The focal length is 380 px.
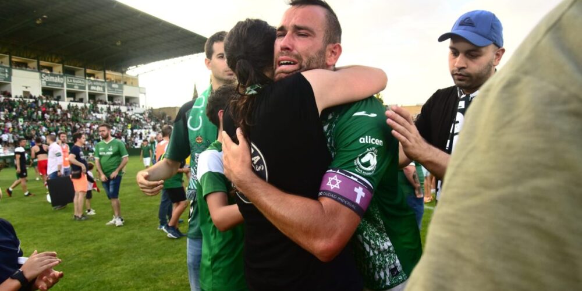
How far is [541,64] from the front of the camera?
442 mm

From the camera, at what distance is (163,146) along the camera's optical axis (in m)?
9.04

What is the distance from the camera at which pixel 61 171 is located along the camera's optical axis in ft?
43.0

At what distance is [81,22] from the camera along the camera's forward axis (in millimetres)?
36094

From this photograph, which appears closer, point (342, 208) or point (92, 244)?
point (342, 208)

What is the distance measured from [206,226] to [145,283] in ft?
11.2

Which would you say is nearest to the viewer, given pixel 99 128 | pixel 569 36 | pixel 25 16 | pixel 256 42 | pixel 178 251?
pixel 569 36

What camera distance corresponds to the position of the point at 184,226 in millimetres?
8594

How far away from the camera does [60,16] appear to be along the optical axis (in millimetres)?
33969

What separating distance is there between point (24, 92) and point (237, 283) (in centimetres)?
4978

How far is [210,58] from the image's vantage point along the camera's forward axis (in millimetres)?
3711

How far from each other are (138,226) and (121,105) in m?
49.7

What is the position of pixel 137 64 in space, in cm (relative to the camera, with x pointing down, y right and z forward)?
(-1199, -2264, 5544)

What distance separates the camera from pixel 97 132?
37750mm

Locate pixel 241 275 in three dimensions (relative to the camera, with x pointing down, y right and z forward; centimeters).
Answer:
(87, -33, 250)

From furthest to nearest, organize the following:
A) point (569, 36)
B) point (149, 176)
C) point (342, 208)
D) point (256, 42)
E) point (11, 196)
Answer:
point (11, 196) > point (149, 176) > point (256, 42) > point (342, 208) > point (569, 36)

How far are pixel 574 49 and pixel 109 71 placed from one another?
62.1 meters

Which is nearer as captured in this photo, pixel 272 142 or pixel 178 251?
pixel 272 142

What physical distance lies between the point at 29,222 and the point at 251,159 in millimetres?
10345

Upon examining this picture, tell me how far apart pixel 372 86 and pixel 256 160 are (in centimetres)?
63

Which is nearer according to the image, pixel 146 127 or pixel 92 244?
pixel 92 244

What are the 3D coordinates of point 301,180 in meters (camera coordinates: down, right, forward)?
(0.14, 0.04, 1.50)

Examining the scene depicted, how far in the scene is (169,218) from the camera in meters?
8.82
